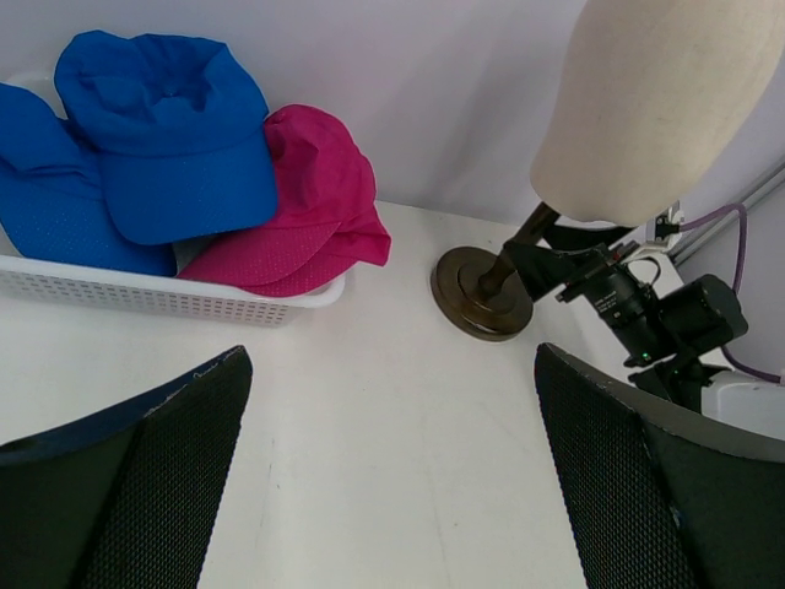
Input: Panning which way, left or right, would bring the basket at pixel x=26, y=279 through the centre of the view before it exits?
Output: Left
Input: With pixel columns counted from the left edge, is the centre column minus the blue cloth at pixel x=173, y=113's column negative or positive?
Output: Positive
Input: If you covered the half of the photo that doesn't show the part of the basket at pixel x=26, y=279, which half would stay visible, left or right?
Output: Left
